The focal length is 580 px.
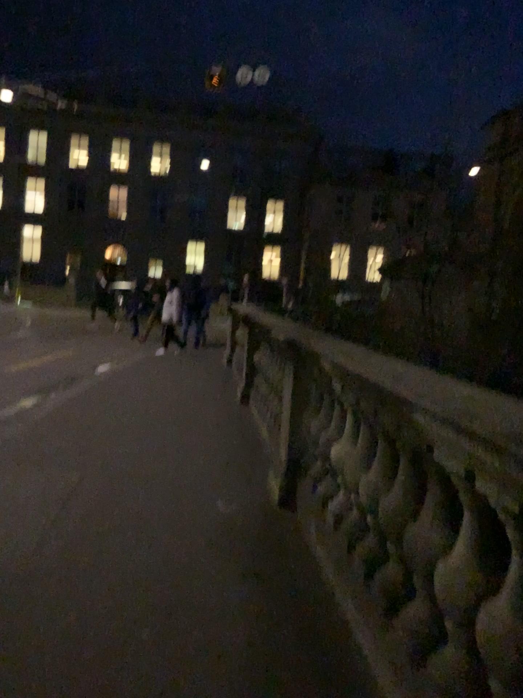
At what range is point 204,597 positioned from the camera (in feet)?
8.54

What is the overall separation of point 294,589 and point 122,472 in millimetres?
2018

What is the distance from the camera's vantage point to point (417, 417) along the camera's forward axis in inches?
60.2

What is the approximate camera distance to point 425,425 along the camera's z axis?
1.51 metres

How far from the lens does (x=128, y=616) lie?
7.95ft

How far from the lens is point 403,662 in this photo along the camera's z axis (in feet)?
6.03

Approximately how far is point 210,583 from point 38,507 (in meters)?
1.45

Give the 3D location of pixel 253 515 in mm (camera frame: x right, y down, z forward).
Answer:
(-44, 1078, 3627)

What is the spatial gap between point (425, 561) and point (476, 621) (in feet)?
1.55

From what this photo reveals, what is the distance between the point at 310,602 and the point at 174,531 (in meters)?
1.02

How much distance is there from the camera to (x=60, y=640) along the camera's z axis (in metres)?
2.24

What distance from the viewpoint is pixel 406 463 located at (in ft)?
6.86

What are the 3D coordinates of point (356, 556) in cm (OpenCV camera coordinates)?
(41, 91, 248)

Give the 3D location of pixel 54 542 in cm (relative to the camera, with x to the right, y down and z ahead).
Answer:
(-110, 107, 312)

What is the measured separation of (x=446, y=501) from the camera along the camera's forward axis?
5.74 ft

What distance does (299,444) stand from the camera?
3604mm
